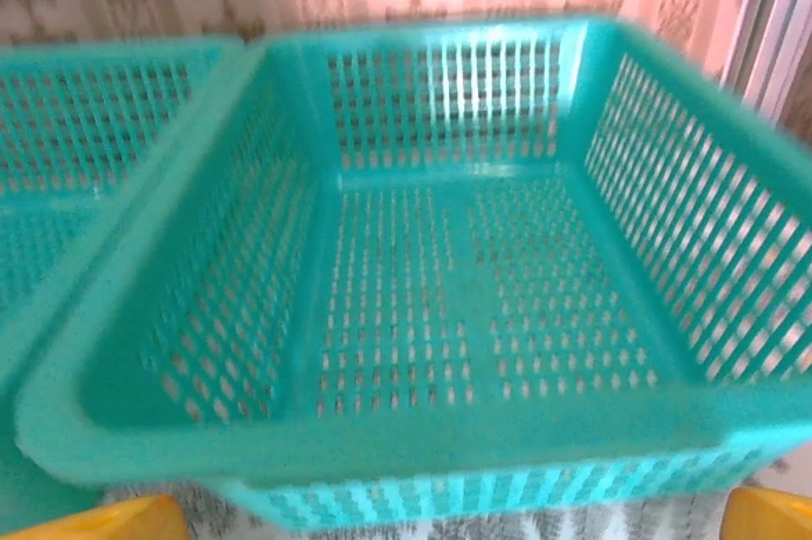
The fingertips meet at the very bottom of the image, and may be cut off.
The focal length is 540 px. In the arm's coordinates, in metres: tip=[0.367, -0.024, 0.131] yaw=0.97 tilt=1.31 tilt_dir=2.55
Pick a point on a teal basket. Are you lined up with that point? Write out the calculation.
Teal basket: at (416, 446)
Spot straight below the gripper: below the picture
Error right in the picture ≈ -0.009 m
Error up in the picture ≈ 0.025 m
Picture right, in the arm's axes = (cos(yaw), sin(yaw)) = (cos(0.97), sin(0.97)) = (0.565, 0.825)
Picture up, in the arm's axes = (-sin(yaw), cos(yaw)) = (-0.825, 0.565)
Move = error right × picture right + error up × picture up = -0.009 × (0.565, 0.825) + 0.025 × (-0.825, 0.565) = (-0.026, 0.007) m
New position = tip + move = (0.367, -0.024) + (-0.026, 0.007) = (0.341, -0.017) m
Distance to move = √((-0.026)² + 0.007²) = 0.027 m
Lined up (within 0.02 m)? 0.027 ≥ 0.02, so no
